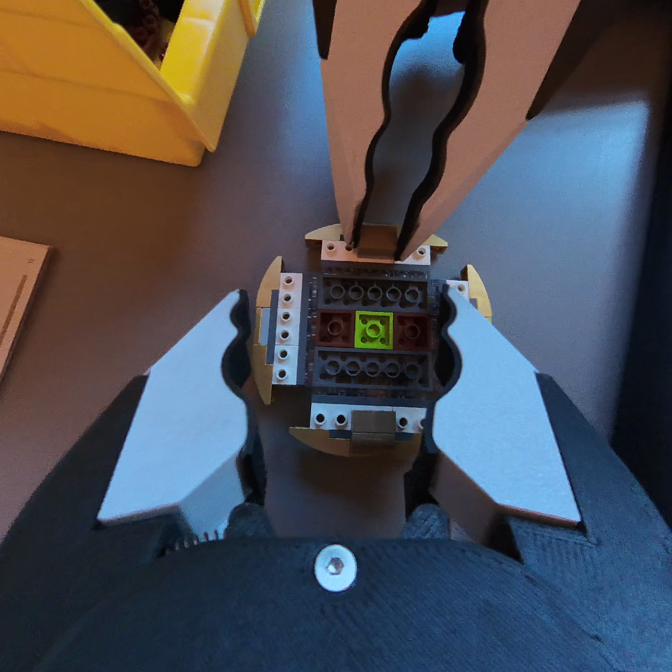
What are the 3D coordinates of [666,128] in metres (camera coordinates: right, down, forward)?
(0.170, -0.106, 0.171)

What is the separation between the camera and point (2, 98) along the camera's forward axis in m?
0.143

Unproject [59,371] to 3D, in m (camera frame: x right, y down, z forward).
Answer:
(-0.119, 0.015, 0.159)

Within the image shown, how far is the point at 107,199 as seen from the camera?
0.563 ft

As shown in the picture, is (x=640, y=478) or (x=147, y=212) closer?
(x=640, y=478)

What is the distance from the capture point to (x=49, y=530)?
0.202ft

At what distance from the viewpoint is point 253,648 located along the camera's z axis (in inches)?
1.78

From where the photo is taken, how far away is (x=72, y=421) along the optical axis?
6.12 inches

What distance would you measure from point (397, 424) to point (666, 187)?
172mm

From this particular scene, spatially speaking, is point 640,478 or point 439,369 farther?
point 640,478

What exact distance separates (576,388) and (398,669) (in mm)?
150

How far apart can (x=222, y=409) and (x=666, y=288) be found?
184 millimetres

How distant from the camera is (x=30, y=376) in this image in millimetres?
159

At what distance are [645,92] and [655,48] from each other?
30 mm

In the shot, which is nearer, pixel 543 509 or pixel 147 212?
pixel 543 509

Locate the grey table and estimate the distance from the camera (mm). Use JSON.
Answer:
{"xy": [564, 195], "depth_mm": 169}

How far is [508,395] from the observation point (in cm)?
8.2

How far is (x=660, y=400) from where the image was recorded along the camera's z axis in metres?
0.139
